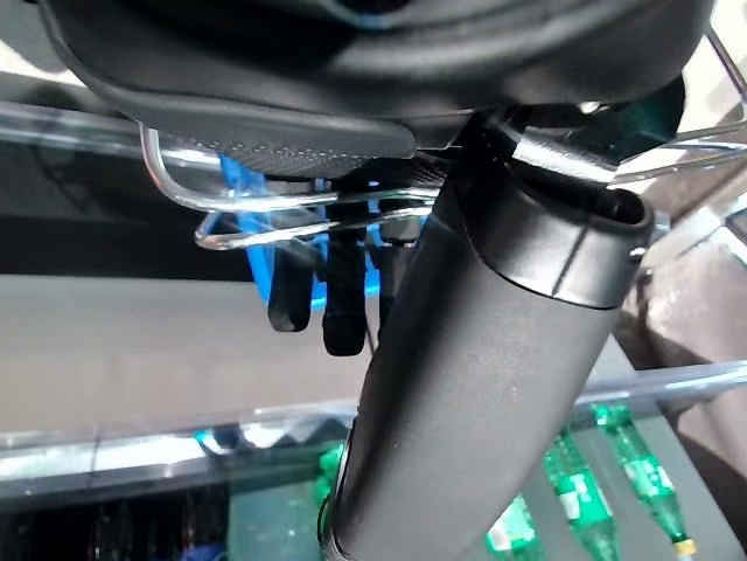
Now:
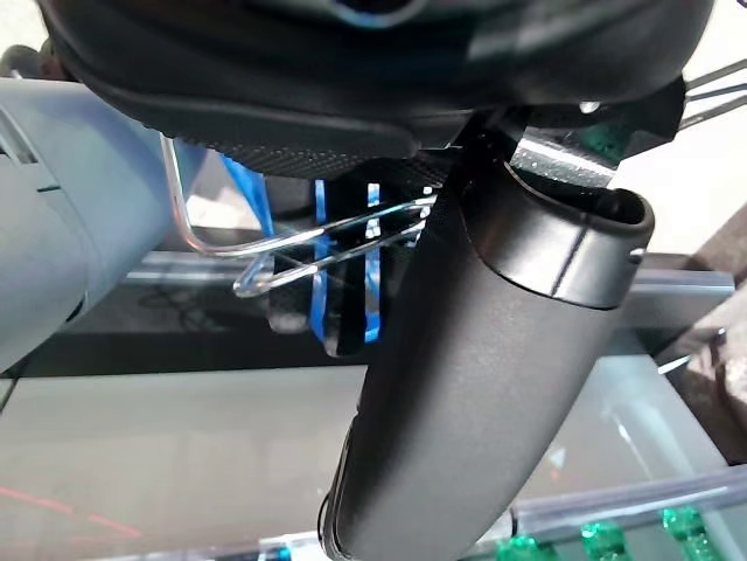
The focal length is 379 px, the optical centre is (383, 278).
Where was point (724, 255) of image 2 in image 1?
[665, 197]
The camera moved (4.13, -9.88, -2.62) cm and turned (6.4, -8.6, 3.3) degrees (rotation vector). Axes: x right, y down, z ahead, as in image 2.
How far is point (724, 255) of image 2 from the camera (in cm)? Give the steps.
Match in image 1: (665, 197)
Lens distortion: small
Without the rotation = (665, 197) rotated by (-6.4, 8.6, -3.3) degrees = (753, 213)
Disparity in y = 213 - 255 = -42 px
Pixels from centre = 213 - 278 = -65 px
Depth = (focal length · move down - pixels from centre · move ahead) / disparity = (379 · (-9.88) - (-65) · (-2.62)) / (-42) = (-3744.52 - 170.3) / (-42) = -3914.82 / (-42) = 93.2 cm
